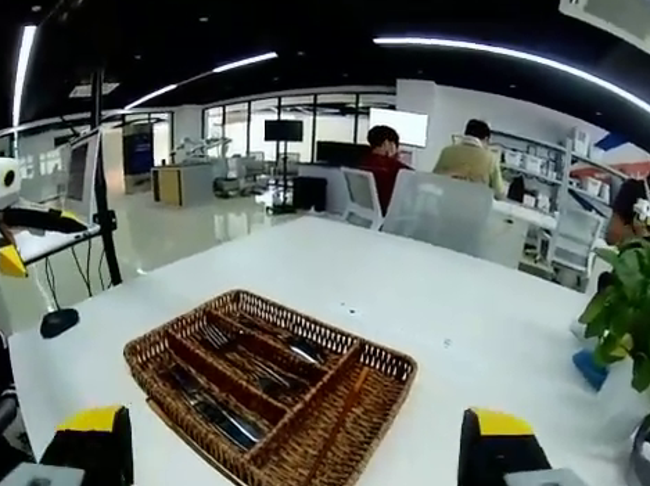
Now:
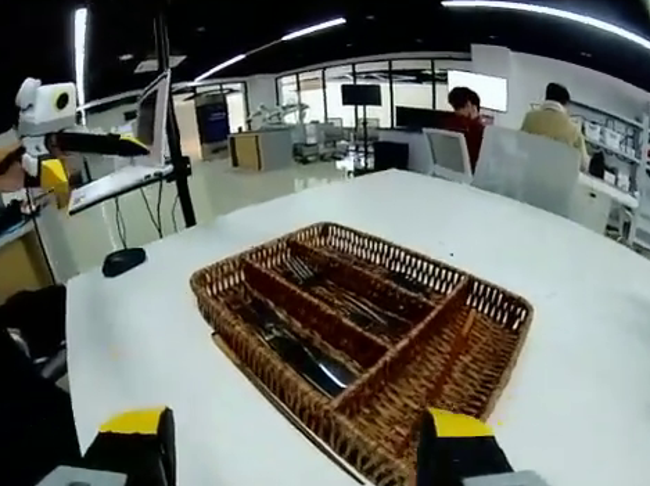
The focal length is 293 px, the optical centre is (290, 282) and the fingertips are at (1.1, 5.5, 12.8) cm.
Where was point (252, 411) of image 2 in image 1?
[185, 462]
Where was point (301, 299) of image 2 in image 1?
[216, 370]
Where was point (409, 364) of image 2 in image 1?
[307, 420]
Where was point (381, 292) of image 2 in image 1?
[284, 357]
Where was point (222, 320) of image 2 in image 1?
[155, 390]
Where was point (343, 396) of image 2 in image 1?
[255, 449]
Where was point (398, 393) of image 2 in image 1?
[300, 443]
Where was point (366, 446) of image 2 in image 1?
out of view
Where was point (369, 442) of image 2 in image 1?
[276, 484]
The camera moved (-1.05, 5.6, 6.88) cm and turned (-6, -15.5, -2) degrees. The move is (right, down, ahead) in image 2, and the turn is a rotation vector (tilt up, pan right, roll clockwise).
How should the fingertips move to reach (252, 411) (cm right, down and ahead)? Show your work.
Match in image 1: (185, 462)
Lens distortion: too large to triangulate
Depth by eye ≈ 24.8 cm
Right of the camera ≈ -3.5 cm
Down from the camera ≈ 11.8 cm
Offset = (right, down, depth) - fingertips = (-3.5, 11.8, 24.8) - (1.1, 5.5, 12.8) = (-4.6, 6.3, 12.0) cm
Between the fingers? no
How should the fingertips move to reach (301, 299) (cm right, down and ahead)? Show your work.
Match in image 1: (216, 370)
Lens distortion: too large to triangulate
Depth by eye ≈ 32.4 cm
Right of the camera = (x - centre x) · depth / focal length = (301 - 290) · 32.4 / 293 = 1.2 cm
Down from the camera = (y - centre y) · depth / focal length = (299 - 282) · 32.4 / 293 = 1.9 cm
Offset = (right, down, depth) - fingertips = (1.2, 1.9, 32.4) - (1.1, 5.5, 12.8) = (0.1, -3.6, 19.6) cm
Between the fingers? no
